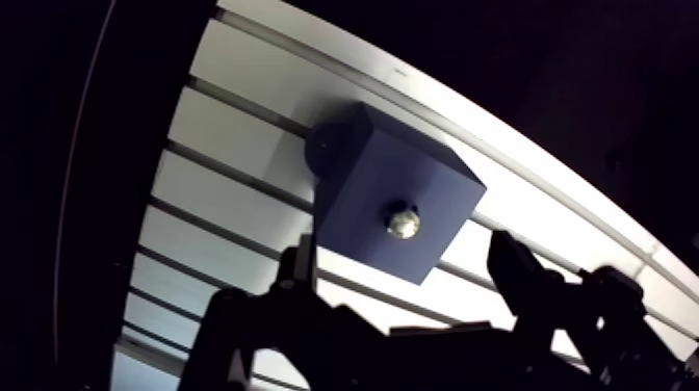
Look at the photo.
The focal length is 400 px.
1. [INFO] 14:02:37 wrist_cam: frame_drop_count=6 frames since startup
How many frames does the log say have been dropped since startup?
The log says 6 frames have been dropped since startup.
2. farther from camera: point (445, 133) than the blue block at (390, 203)? Reply YES or NO.
YES
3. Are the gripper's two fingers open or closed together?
The gripper's fingers are open, with a gap between them.
4. Is point (269, 106) nearer the camera than point (472, 251) is? Reply YES or NO.
YES
5. How much is the distance from point (269, 106) to the blue block at (390, 203)?
4.2 inches
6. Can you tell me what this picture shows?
A blue box-like object with a shiny round knob sits against a pale slatted surface, with a dark gripper in the foreground and darkness around the edges.
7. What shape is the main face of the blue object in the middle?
Its main face looks roughly square, like the side of a box.
